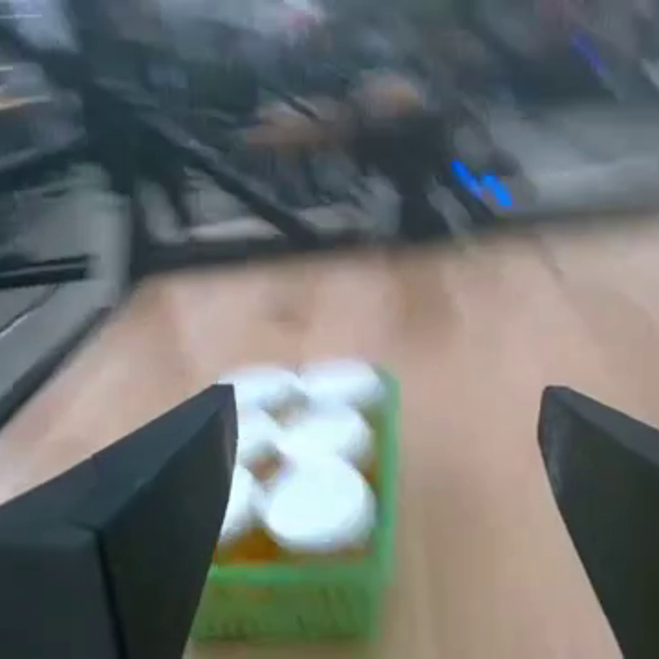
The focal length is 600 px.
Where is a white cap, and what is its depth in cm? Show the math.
Position in the image: (321, 500)
Edge pixels: (266, 506), (374, 506)
Size in the image = 374 − 266 = 108 px
Real size ≈ 4.3 cm
Distance from the camera = focal length × real size / size in the image = 600 × 4.3 / 108 = 23.9 cm
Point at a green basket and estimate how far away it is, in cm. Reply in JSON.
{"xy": [268, 603], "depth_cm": 23.7}
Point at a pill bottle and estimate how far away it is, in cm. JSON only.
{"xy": [244, 542], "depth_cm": 23.4}
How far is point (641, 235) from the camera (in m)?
0.65
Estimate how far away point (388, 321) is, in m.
0.54
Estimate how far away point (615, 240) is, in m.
0.64
